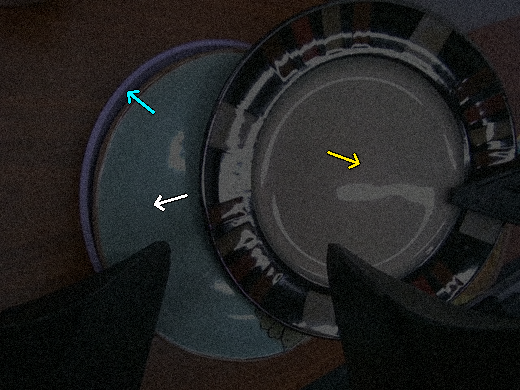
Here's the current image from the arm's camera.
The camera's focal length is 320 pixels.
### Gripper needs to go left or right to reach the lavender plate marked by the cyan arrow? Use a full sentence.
Relative to the end effector, the lavender plate marked by the cyan arrow falls on the left.

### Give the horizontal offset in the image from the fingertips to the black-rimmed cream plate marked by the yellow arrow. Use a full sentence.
Taken left-right from the claw, the black-rimmed cream plate marked by the yellow arrow is located 7.2 cm to the right.

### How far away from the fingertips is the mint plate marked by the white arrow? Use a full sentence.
From the fingertips, the distance to the mint plate marked by the white arrow comes to 5.8 cm.

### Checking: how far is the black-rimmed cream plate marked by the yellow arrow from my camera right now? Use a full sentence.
Seen from the camera, the black-rimmed cream plate marked by the yellow arrow lies at a depth of 21.6 cm.

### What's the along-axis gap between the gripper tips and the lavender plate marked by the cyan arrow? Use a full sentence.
Looking down the gripper's axis, the fingertips are behind the lavender plate marked by the cyan arrow by 7.0 cm.

